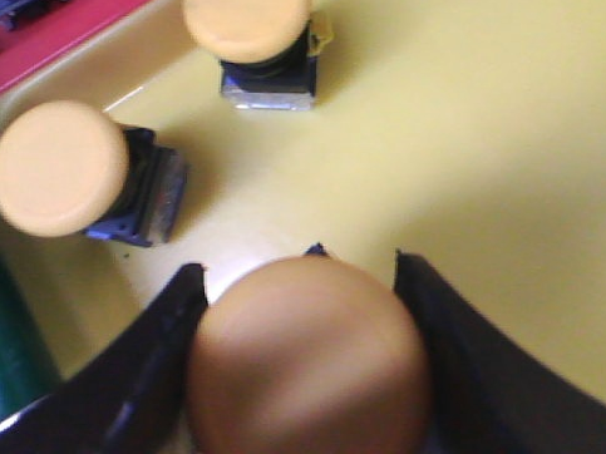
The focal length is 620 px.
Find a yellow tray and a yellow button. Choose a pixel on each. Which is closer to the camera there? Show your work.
Yellow tray: at (502, 128), depth: about 24.1 cm
Yellow button: at (62, 159), depth: about 17.3 cm
Depths: 17.3 < 24.1
Answer: yellow button
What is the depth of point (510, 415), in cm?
6.6
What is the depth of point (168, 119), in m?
0.254
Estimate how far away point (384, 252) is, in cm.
23.4
